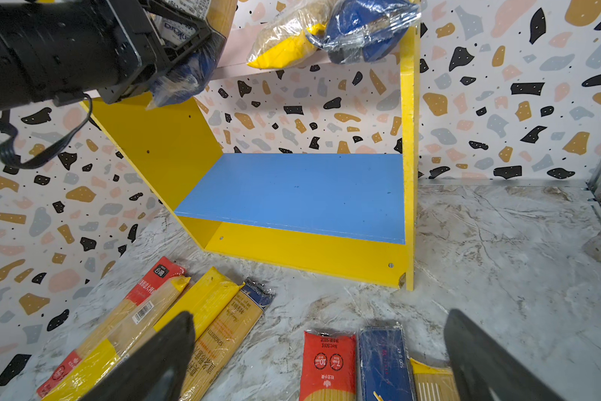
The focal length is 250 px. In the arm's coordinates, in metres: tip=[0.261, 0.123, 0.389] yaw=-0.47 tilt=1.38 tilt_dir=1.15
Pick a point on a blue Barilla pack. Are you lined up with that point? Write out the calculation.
Blue Barilla pack: at (387, 381)
Where the gripper would land if it went straight down: below the image
Error right in the image: about 0.017 m
Error up in the image: about 0.069 m
Image right, in the arm's axes = (cos(yaw), sin(yaw)) = (cos(-0.47), sin(-0.47)) = (0.892, -0.453)
Image up, in the arm's axes = (-sin(yaw), cos(yaw)) = (0.453, 0.892)
Move = error right * image right + error up * image up = 0.017 * (0.892, -0.453) + 0.069 * (0.453, 0.892) = (0.046, 0.054) m
New position = tip + move = (0.261, 0.123) + (0.046, 0.054) = (0.307, 0.177) m
Length of the move = sqrt(0.046^2 + 0.054^2) = 0.071 m
Lined up (within 0.02 m)? 0.071 >= 0.02, so no
